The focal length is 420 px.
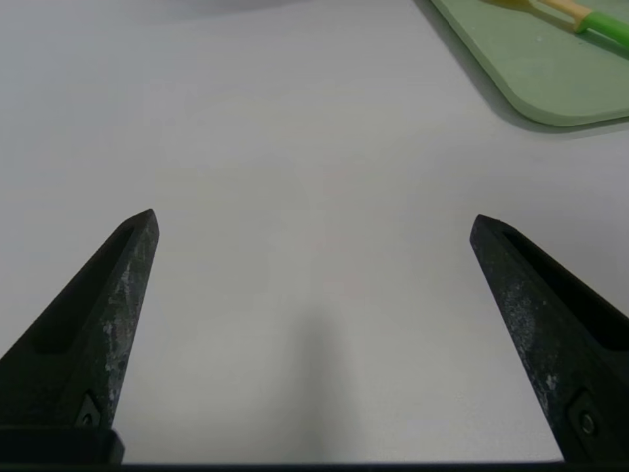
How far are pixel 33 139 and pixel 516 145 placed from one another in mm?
327

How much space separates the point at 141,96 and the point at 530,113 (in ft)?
0.891

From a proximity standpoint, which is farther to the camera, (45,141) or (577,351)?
(45,141)

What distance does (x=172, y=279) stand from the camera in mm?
220

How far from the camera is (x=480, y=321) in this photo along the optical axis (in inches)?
8.10

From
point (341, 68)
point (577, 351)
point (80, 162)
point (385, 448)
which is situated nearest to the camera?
point (577, 351)

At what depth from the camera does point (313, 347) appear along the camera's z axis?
0.651 feet

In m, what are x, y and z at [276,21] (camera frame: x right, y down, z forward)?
(-0.034, -0.187, 0.366)

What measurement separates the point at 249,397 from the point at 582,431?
0.441 feet

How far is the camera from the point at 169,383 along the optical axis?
0.616ft

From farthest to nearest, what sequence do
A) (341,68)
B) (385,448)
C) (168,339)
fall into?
(341,68), (168,339), (385,448)

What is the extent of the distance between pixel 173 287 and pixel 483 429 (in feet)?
0.518

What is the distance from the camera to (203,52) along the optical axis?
34.2 centimetres

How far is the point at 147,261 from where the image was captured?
0.358 feet

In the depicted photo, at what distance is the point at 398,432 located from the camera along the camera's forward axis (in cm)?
17.7

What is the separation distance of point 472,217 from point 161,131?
0.685ft

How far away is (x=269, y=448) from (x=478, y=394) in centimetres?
9.2

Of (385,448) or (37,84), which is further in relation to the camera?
(37,84)

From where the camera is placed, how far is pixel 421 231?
23.6 cm

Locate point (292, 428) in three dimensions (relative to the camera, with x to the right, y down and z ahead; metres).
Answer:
(-0.010, 0.082, 0.178)

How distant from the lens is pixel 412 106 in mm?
296

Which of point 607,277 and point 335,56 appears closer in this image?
point 607,277

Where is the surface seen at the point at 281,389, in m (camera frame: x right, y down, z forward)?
(-0.015, 0.068, 0.187)
